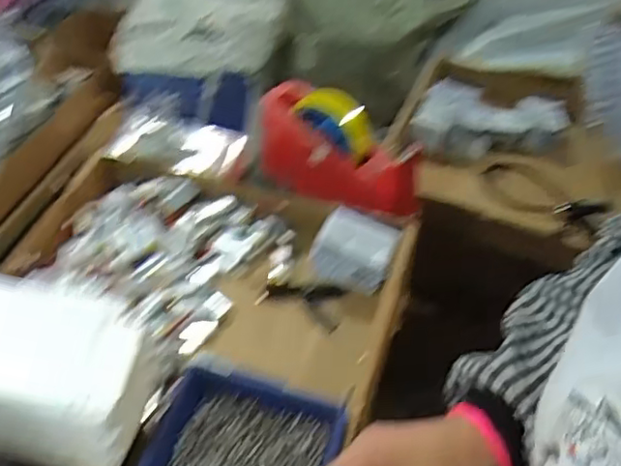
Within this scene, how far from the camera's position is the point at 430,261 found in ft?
3.250

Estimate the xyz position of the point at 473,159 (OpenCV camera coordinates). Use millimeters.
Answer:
(262, -119, 1013)

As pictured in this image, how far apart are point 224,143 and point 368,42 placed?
2.632 feet

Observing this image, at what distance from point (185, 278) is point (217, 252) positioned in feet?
0.145

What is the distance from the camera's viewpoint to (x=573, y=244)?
3.049ft

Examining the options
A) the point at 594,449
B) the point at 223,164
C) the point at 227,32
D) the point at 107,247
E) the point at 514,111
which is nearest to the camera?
the point at 594,449

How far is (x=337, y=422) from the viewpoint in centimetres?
51.9

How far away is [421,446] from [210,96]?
1.195m

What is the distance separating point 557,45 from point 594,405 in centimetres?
131.2

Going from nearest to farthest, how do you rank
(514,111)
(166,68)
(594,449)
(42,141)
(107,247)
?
(594,449) → (107,247) → (42,141) → (514,111) → (166,68)

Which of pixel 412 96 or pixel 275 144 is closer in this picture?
pixel 275 144

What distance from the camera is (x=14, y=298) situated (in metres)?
0.490

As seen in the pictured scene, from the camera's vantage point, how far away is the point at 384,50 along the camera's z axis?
1.561 m

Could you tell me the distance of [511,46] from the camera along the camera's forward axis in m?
1.416

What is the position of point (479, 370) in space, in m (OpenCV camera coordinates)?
(0.098, 0.080, 0.364)

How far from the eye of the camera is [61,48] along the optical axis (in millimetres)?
1376

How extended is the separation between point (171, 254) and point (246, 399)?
19.2 cm

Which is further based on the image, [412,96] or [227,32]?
[227,32]

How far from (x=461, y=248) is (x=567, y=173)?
199 millimetres

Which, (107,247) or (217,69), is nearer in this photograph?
(107,247)

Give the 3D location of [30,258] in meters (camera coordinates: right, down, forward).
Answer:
(-0.276, 0.025, 0.619)

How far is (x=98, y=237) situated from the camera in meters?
0.649

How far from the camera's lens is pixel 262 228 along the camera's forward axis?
682 millimetres
